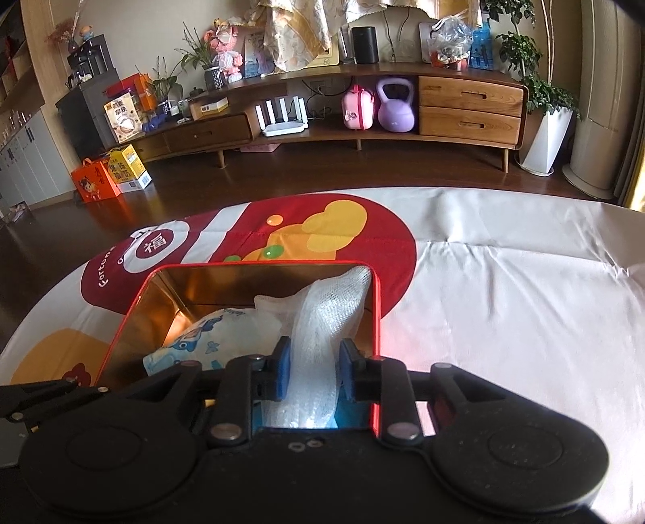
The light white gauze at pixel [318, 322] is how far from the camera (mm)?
Estimated at 143 millimeters.
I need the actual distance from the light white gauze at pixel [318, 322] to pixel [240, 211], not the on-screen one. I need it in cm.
The distance is about 28.0 centimeters.
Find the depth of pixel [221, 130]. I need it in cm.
I'd estimate 143.1 centimeters.
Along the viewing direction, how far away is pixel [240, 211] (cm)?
It's 38.1 centimeters away.
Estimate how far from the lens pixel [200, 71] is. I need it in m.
That's 1.430 meters.
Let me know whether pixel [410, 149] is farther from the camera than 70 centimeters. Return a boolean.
true
